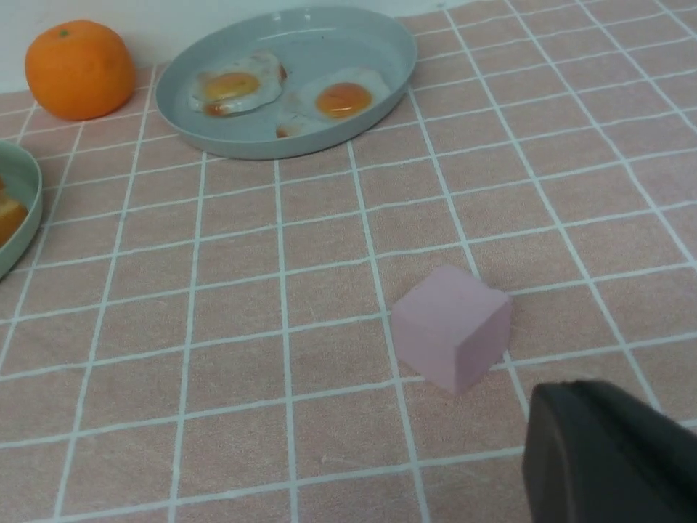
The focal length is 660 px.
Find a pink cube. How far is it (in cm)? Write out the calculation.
Pixel: (452, 314)
Edges: (407, 293), (498, 359)
Size in pixels = √((498 − 407)² + (359 − 293)²) = 112 px
Real size ≈ 4.8 cm
Depth = focal length × real size ÷ size in pixels = 660 × 4.8 ÷ 112 = 28.3 cm
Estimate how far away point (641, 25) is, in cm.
46.8
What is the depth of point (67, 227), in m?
0.405
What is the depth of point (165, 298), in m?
0.345
